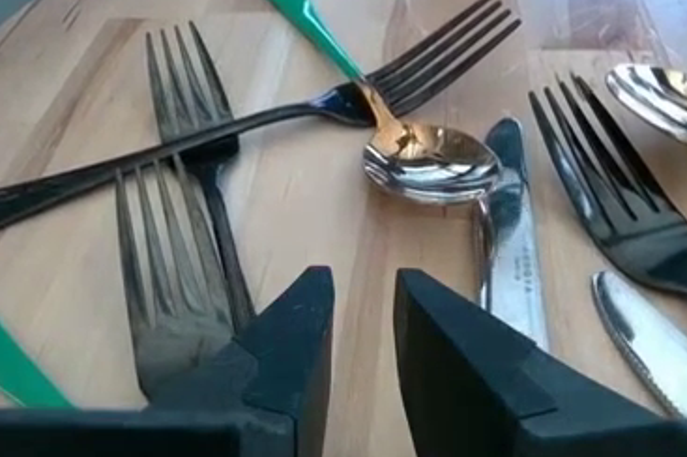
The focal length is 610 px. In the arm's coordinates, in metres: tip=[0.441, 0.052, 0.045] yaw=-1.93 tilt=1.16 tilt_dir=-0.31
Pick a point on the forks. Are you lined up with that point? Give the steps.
Forks: pixel (195, 208)
Spot straight below the gripper: (378, 418)
Offset right in the picture ~ -0.052 m
Offset up in the picture ~ 0.070 m
Picture right, in the arm's axes = (cos(yaw), sin(yaw)) = (cos(-1.93), sin(-1.93)) = (-0.352, -0.936)
Picture up, in the arm's axes = (-sin(yaw), cos(yaw)) = (0.936, -0.352)
Move = offset right * picture right + offset up * picture up = -0.052 * (-0.352, -0.936) + 0.070 * (0.936, -0.352) = (0.084, 0.024) m
Goal = tip + move = (0.441, 0.052) + (0.084, 0.024) = (0.525, 0.076) m
Distance to move = sqrt(0.084**2 + 0.024**2) = 0.087 m
Lined up (within 0.02 m)? 0.087 >= 0.02, so no
